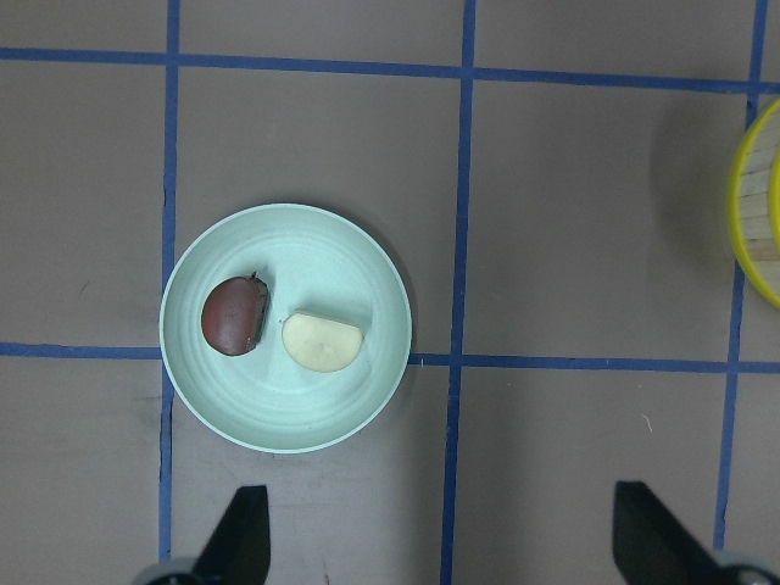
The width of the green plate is 19.9 centimetres.
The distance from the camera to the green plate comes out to 46.8 centimetres.
